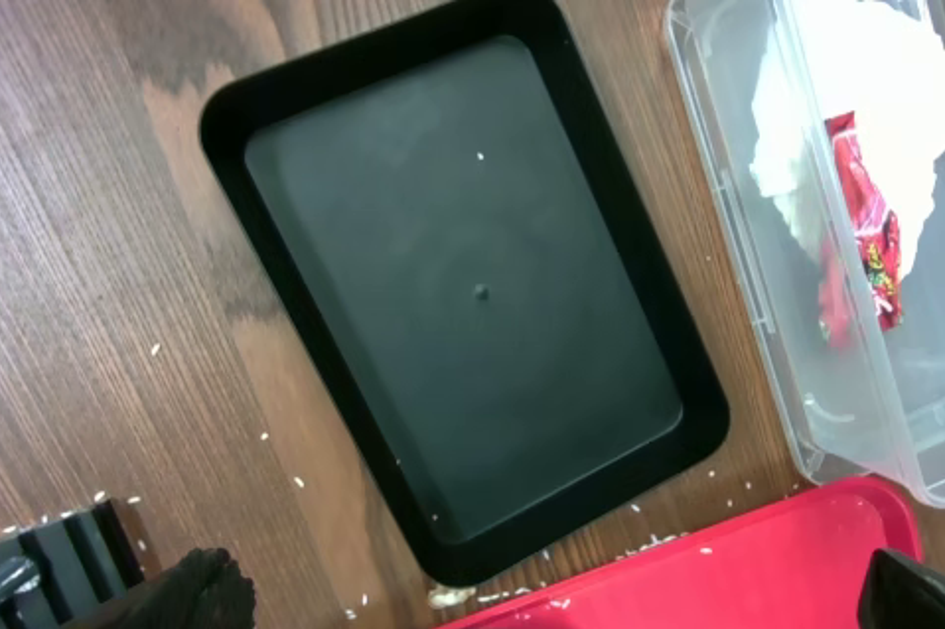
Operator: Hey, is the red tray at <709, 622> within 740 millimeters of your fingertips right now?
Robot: Yes
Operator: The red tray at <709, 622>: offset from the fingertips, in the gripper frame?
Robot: 97 millimeters to the right, then 254 millimeters down, then 216 millimeters forward
